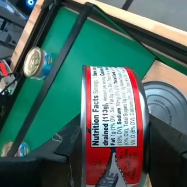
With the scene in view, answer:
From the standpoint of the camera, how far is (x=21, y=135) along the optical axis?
20.58 inches

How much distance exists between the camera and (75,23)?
0.45 meters

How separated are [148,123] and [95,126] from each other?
0.03 m

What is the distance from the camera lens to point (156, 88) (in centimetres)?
19.3

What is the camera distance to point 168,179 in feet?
0.23

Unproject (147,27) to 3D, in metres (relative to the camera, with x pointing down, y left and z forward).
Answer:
(-0.113, -0.093, 0.297)

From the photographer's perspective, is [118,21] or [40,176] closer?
[40,176]

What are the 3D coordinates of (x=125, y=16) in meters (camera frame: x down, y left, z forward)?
(-0.148, -0.062, 0.334)

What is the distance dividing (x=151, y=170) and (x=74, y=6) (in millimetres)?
462

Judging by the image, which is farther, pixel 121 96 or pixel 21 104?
pixel 21 104

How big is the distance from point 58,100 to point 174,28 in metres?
0.30

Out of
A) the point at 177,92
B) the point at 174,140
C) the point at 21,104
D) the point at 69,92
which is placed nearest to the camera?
the point at 174,140

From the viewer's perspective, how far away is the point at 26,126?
1.689 ft

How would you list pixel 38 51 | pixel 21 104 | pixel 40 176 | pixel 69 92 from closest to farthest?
1. pixel 40 176
2. pixel 69 92
3. pixel 38 51
4. pixel 21 104

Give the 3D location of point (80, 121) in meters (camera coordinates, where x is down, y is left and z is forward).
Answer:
(0.014, 0.006, 0.089)

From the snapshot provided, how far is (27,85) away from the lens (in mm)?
560

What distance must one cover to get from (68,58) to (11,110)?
0.30 metres

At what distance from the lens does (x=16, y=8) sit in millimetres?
1734

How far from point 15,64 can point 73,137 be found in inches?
25.40

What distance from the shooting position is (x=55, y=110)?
440 mm

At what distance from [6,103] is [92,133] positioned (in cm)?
59.0

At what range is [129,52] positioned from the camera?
1.050 ft
